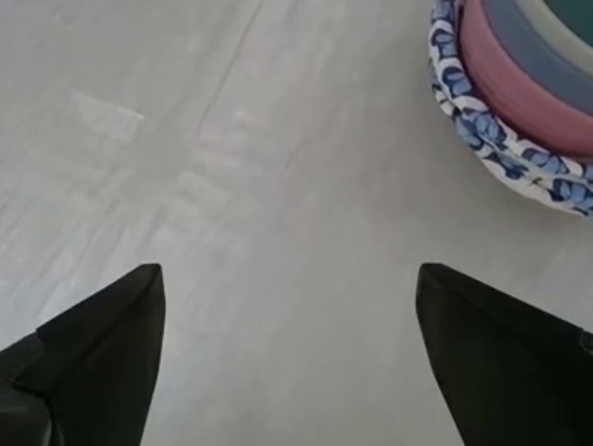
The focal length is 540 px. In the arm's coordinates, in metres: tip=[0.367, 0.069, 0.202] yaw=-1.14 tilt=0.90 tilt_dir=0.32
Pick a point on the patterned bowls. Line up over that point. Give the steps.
Patterned bowls: pixel (568, 179)
Spot straight below the gripper: (222, 416)
Offset right in the image: about 0.136 m
Offset up in the image: about 0.080 m
Image right, in the arm's axes = (cos(yaw), sin(yaw)) = (cos(-1.14), sin(-1.14)) = (0.418, -0.909)
Image up, in the arm's axes = (-sin(yaw), cos(yaw)) = (0.909, 0.418)
Move = offset right * image right + offset up * image up = 0.136 * (0.418, -0.909) + 0.080 * (0.909, 0.418) = (0.130, -0.090) m
Target = tip + move = (0.367, 0.069) + (0.130, -0.090) = (0.497, -0.021) m
Length of the move = sqrt(0.130^2 + (-0.090)^2) = 0.158 m
Lined up to begin with (within 0.02 m)? 0.158 >= 0.02, so no
